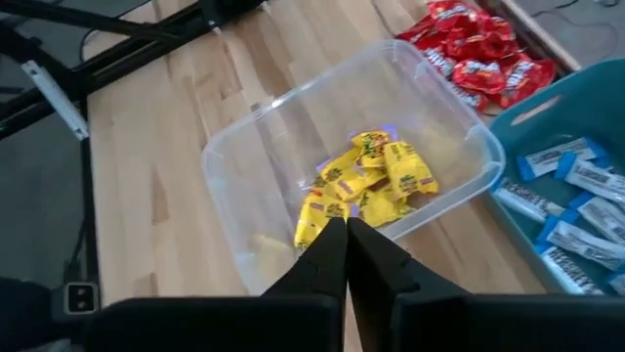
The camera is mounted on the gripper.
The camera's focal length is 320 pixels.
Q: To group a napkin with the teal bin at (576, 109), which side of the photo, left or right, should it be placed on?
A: right
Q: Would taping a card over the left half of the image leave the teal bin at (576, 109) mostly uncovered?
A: yes
